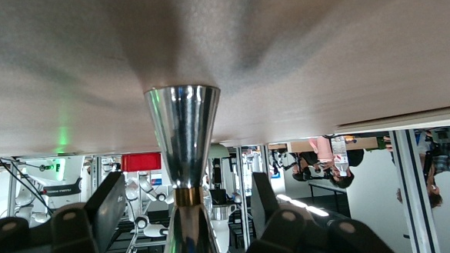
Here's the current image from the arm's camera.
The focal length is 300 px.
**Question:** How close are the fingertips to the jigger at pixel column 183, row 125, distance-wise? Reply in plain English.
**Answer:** The separation between the fingertips and the jigger at pixel column 183, row 125 measures 0.048 metres.

